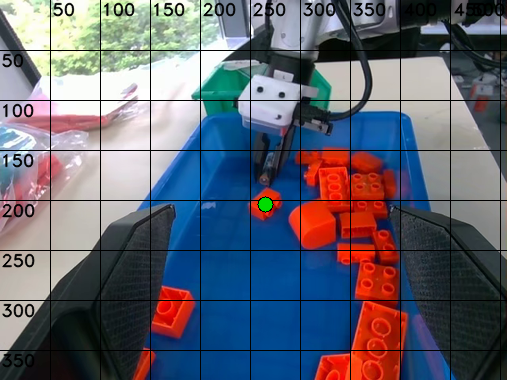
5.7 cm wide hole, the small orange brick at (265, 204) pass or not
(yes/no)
yes
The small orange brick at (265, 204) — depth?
Along the camera's viewing axis, the small orange brick at (265, 204) is 31 cm out.
